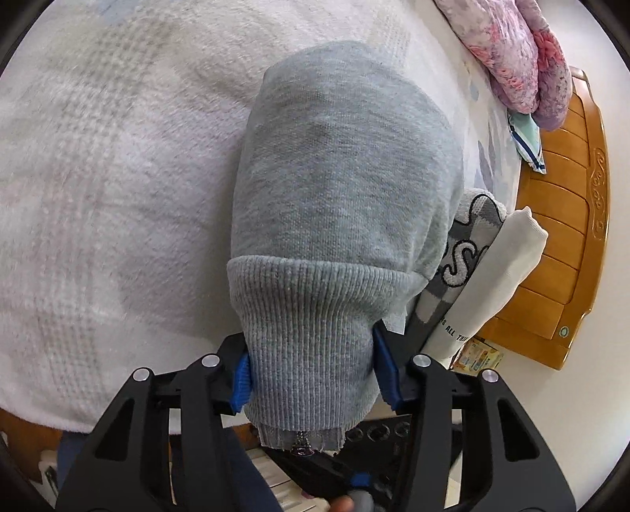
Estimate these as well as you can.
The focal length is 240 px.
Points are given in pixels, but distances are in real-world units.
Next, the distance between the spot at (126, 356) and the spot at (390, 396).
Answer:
About 20.4 centimetres.
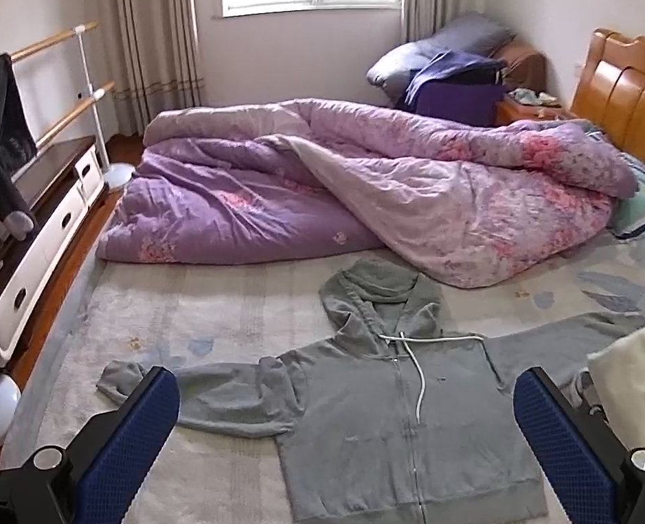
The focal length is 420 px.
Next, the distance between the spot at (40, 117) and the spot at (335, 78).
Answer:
About 223.2 centimetres.
